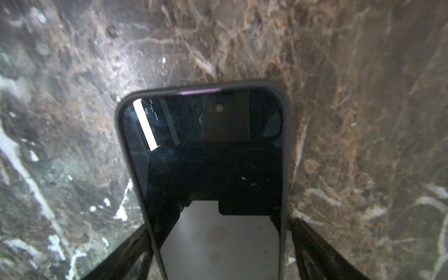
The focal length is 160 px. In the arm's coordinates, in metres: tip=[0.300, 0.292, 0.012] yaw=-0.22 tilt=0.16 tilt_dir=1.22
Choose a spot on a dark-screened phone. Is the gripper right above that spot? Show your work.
Dark-screened phone: at (213, 157)
Spot straight below the gripper: (222, 227)
Offset right in the image ≈ -0.005 m
Offset up in the image ≈ 0.043 m
Image right, in the arm's axes = (cos(yaw), sin(yaw)) = (cos(-0.22), sin(-0.22)) = (0.976, -0.218)
Image up, in the arm's axes = (-sin(yaw), cos(yaw)) = (0.218, 0.976)
Move = offset right × image right + offset up × image up = -0.005 × (0.976, -0.218) + 0.043 × (0.218, 0.976) = (0.004, 0.043) m
New position = tip + move = (0.300, 0.292) + (0.004, 0.043) = (0.304, 0.335) m
Distance to move = √(0.004² + 0.043²) = 0.043 m
Lined up (within 0.02 m)? 0.043 ≥ 0.02, so no
